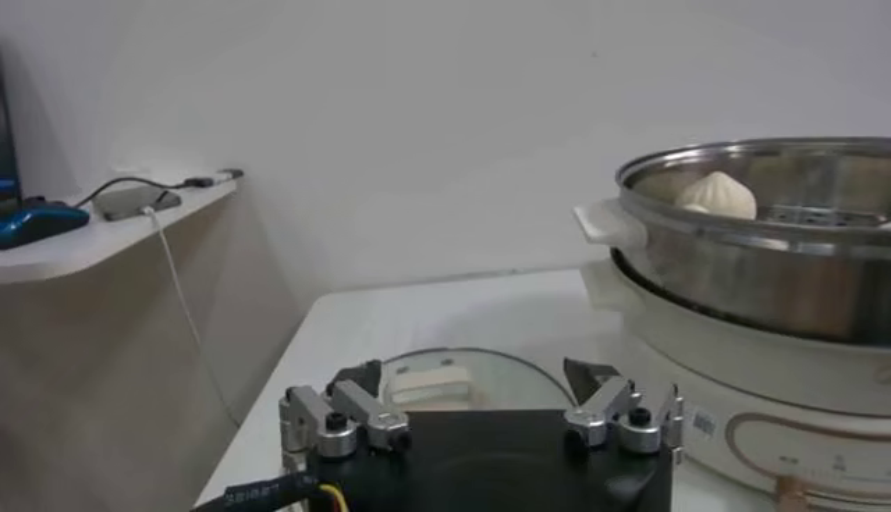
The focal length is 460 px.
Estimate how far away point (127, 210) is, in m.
0.54
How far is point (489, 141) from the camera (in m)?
0.69
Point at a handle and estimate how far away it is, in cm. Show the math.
Location: (610, 228)
Opposite edges: (578, 223), (641, 223)
Size in the image = 641 - 578 = 63 px
Real size: about 5.1 cm
Distance from the camera = focal length * real size / size in the image = 460 * 5.1 / 63 = 37.2 cm
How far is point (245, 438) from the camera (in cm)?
46.4
